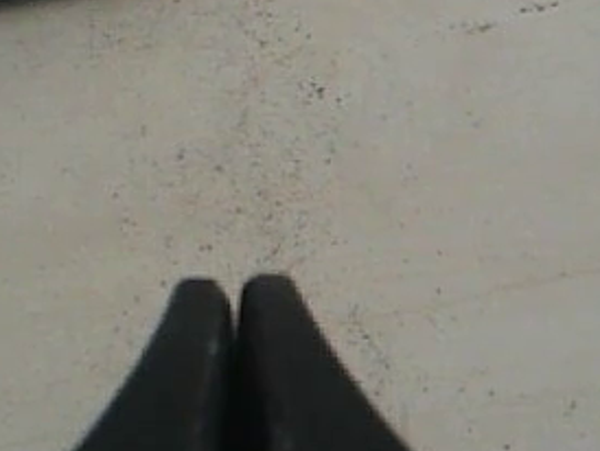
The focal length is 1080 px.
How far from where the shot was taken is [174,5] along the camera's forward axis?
11.30 inches

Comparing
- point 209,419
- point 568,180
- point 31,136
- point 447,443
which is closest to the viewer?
point 209,419

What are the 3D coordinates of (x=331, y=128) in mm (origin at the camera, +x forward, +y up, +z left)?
(262, 24, -8)

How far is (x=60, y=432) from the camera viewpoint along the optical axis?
23.6cm

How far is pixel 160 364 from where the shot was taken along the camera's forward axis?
9.7 centimetres

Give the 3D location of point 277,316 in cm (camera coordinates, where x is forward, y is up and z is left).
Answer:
(10.7, -0.9, 0.2)

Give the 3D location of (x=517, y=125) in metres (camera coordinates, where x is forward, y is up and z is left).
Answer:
(0.255, 0.023, -0.051)

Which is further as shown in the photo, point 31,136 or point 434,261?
point 31,136

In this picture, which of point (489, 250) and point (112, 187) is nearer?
point (489, 250)

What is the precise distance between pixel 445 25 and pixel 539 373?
0.091 meters

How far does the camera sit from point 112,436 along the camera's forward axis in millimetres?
86

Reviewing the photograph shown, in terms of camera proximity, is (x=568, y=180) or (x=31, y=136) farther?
(x=31, y=136)

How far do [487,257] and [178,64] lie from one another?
94mm

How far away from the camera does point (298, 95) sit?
0.878 feet

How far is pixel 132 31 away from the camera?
0.935ft

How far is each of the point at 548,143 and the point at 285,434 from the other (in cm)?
17.8

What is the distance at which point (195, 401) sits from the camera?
0.300ft

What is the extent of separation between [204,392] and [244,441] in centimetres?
1.0

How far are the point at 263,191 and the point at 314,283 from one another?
0.027 meters

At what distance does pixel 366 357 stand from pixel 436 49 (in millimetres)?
81

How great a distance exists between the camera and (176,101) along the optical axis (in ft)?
0.892

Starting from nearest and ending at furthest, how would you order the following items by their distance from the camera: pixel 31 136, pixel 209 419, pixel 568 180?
pixel 209 419
pixel 568 180
pixel 31 136

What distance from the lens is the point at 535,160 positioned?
9.85 inches
